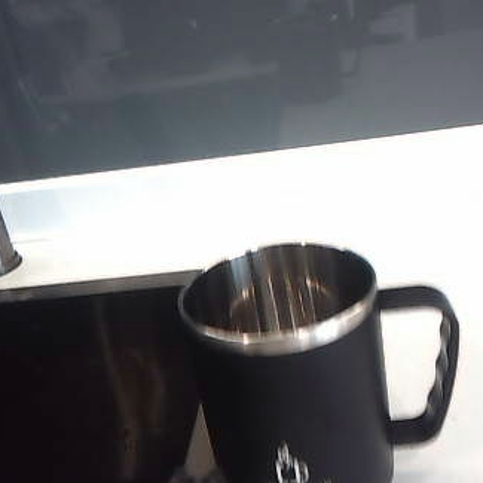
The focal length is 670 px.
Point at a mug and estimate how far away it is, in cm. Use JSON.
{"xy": [283, 318], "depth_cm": 31.7}
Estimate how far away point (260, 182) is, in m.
0.627
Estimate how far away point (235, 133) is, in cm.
63.0
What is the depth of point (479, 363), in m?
0.386
